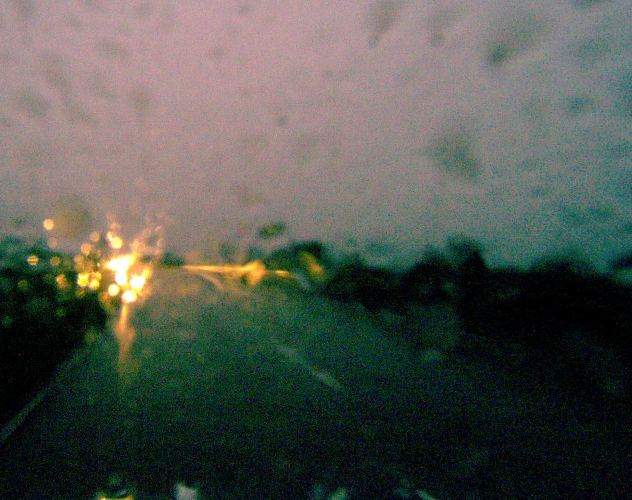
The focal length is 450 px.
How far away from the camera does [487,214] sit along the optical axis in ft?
9.13

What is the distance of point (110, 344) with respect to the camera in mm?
8195

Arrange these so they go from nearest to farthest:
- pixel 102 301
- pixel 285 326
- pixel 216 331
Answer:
pixel 216 331
pixel 285 326
pixel 102 301

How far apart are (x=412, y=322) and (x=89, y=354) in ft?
24.4

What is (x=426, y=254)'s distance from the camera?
83.2 metres

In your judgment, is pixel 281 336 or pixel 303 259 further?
pixel 303 259

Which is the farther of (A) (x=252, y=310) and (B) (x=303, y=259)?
(B) (x=303, y=259)

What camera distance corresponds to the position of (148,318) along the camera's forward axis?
461 inches

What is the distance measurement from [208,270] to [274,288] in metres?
23.8

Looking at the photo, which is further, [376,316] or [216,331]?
[376,316]

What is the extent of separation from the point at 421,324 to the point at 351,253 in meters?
59.1

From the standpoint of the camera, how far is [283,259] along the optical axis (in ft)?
247

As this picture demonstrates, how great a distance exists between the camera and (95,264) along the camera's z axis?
57.6 metres

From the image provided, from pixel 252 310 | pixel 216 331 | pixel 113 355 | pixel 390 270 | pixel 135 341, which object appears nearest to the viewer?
pixel 113 355

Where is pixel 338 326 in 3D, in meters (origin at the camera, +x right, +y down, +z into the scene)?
(0.41, 1.70, 10.58)

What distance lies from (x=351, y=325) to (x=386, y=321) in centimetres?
111

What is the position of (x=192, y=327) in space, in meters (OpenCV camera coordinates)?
(-2.81, 1.78, 10.04)

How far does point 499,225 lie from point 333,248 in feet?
229

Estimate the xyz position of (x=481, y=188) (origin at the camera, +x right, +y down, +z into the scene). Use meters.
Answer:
(0.83, -0.32, 2.77)

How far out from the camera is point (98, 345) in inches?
316

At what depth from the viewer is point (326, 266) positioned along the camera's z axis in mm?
70180

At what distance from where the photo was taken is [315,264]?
221 feet

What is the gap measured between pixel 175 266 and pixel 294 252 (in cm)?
2024
